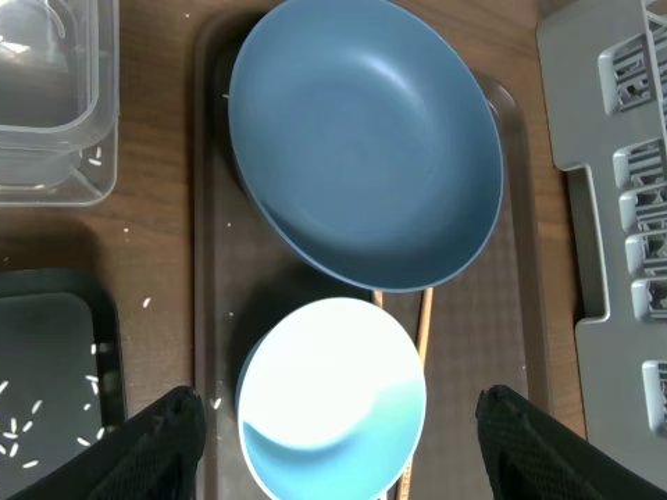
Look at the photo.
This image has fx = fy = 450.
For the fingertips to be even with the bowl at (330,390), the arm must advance 155 mm.
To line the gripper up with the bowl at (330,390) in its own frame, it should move 5 mm left and 141 mm down.
